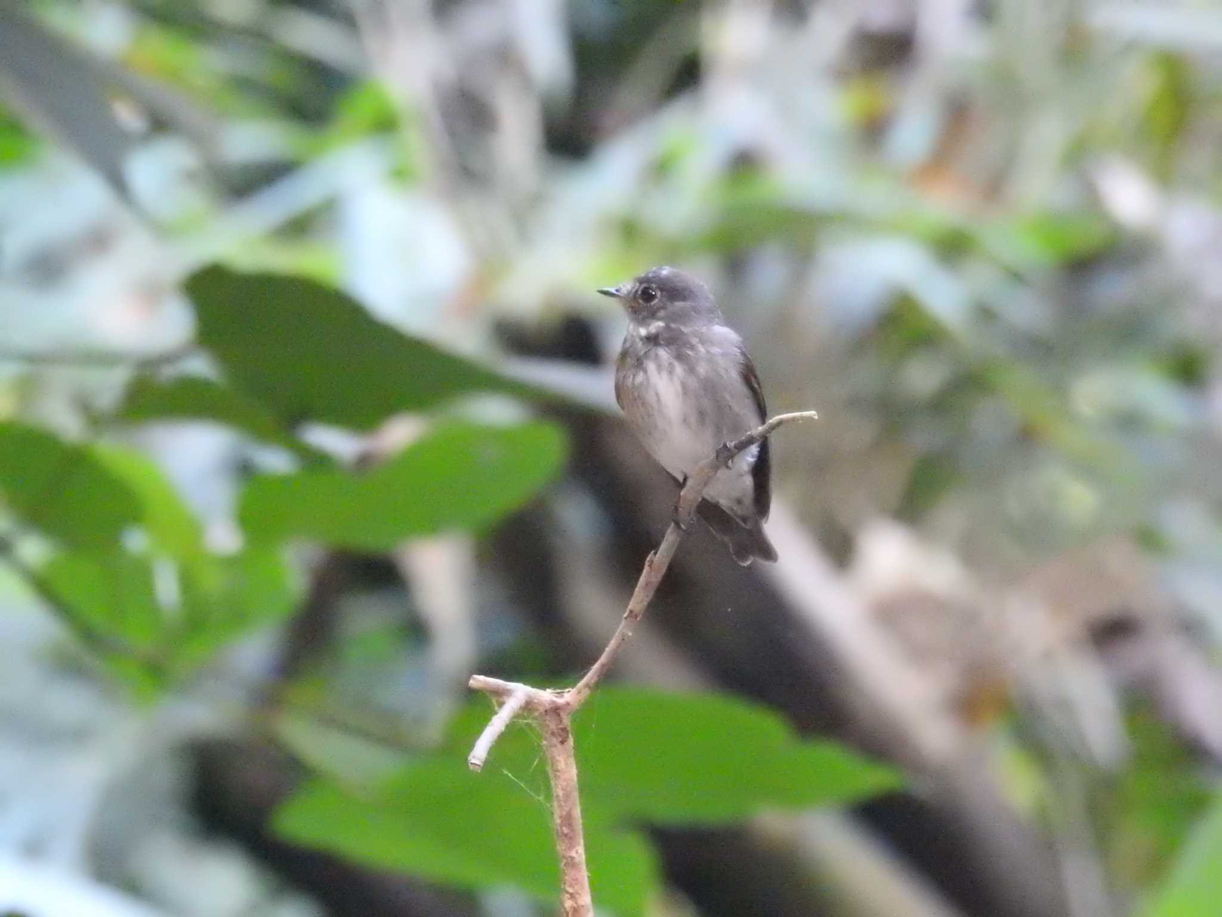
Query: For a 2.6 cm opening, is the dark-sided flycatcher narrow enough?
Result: No
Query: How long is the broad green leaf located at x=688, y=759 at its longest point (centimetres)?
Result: Around 18.9 cm long.
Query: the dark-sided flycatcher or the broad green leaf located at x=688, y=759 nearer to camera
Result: The dark-sided flycatcher sits closer.
